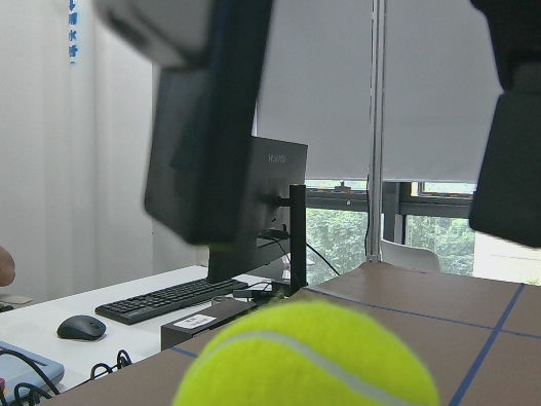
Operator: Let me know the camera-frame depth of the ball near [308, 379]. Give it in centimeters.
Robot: 13 cm
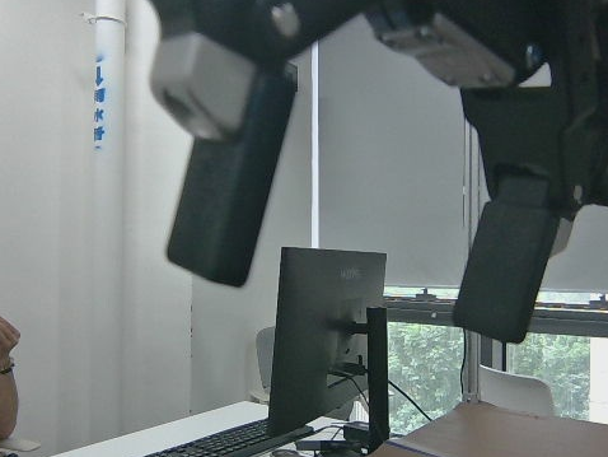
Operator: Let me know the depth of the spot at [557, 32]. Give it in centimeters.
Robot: 20 cm
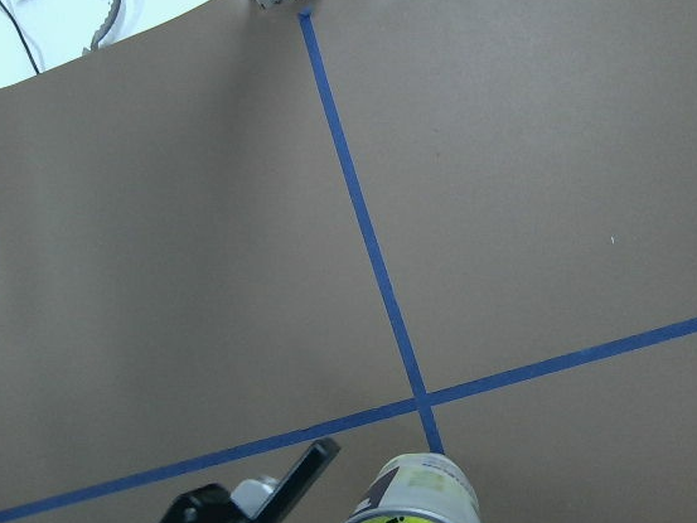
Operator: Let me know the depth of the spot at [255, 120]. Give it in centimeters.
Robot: 53 cm
